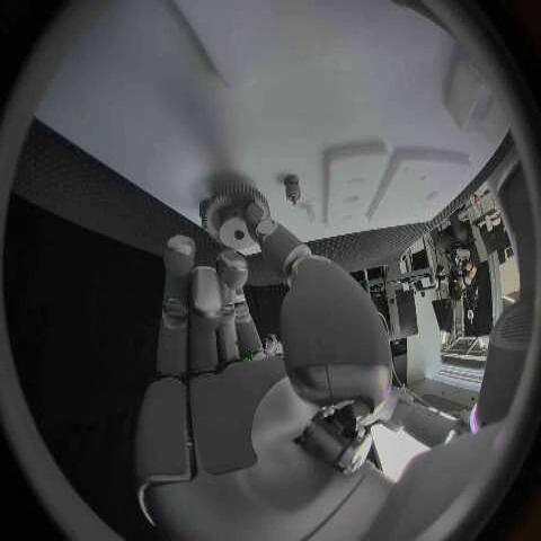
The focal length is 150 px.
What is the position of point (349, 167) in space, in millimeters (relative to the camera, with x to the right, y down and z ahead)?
(70, -68, 105)

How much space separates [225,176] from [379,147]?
13.0 cm

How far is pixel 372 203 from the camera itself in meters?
0.151

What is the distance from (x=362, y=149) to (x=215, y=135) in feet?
0.359

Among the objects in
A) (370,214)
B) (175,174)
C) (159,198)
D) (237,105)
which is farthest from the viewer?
(370,214)

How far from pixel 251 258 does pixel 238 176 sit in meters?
0.232

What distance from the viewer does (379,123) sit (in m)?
0.068

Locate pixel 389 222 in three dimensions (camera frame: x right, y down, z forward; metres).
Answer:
(0.207, -0.063, 0.200)

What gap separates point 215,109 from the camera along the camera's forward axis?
6.9 cm

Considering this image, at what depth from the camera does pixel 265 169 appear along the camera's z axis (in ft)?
0.388

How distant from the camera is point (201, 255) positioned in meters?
0.307

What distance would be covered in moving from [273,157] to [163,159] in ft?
0.285

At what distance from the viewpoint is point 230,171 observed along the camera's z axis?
4.60 inches

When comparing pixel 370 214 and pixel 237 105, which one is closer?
pixel 237 105

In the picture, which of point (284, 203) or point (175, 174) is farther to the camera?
point (284, 203)

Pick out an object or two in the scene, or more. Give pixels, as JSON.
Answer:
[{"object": "little gear", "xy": [234, 215]}]

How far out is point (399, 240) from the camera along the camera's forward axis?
0.908 ft

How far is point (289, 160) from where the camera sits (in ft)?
0.361
